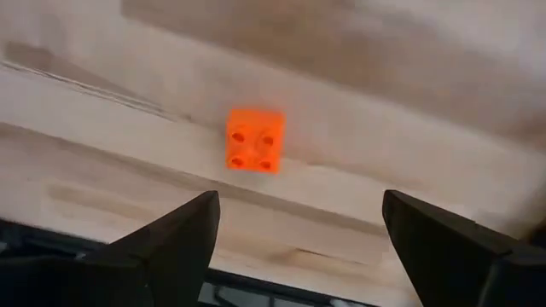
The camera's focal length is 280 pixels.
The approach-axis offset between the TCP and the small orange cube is 4 cm.
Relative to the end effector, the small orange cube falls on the left.
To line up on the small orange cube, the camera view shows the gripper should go up.
